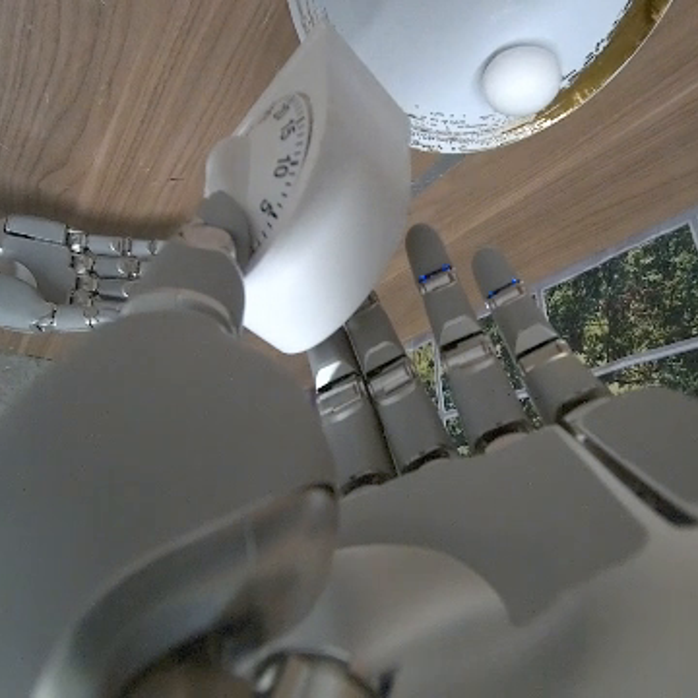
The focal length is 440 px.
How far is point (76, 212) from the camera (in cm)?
47.5
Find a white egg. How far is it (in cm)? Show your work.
Location: (524, 80)
Endpoints: (479, 81), (561, 81)
Size in the image = 561 − 479 = 82 px
True size ≈ 6.0 cm
Distance from the camera = focal length × true size ÷ size in the image = 440 × 6.0 ÷ 82 = 32.2 cm
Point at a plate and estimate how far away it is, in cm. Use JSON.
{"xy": [582, 68], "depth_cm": 34.3}
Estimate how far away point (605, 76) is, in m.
0.341
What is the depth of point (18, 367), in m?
0.779
